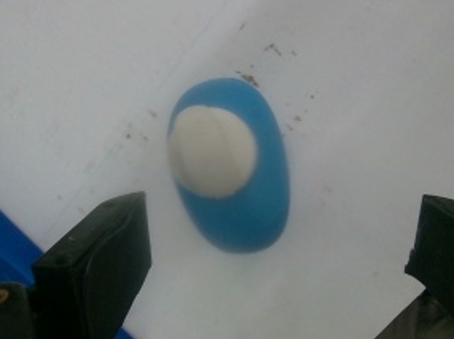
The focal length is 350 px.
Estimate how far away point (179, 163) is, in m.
0.125
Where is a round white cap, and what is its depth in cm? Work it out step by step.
Location: (212, 151)
Edges: (168, 138), (255, 166)
Span in pixels = sqrt((255 - 168)**2 + (166 - 138)**2) = 91 px
Actual span ~ 3.3 cm
Depth = focal length * actual span / span in pixels = 350 * 3.3 / 91 = 12.7 cm
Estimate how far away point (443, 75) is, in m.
0.292
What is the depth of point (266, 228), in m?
0.159
